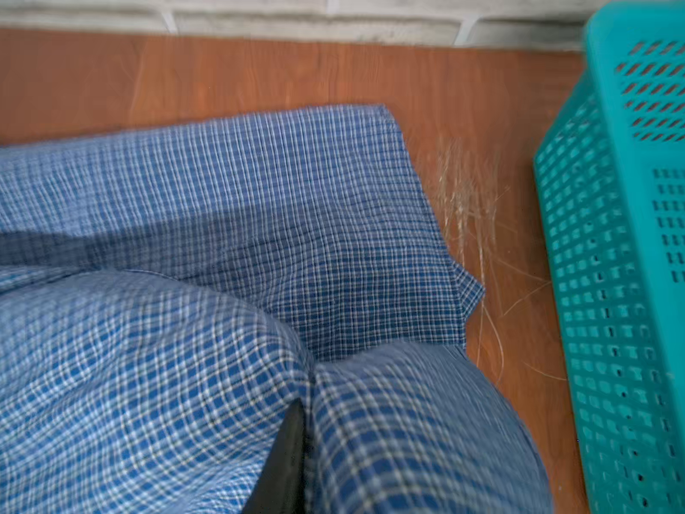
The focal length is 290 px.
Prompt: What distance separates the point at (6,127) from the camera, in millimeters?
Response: About 258 millimeters

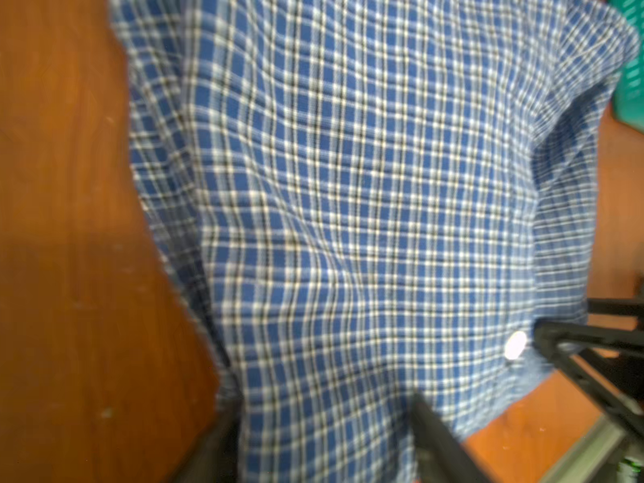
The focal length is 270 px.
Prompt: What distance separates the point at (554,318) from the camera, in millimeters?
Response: About 167 millimeters

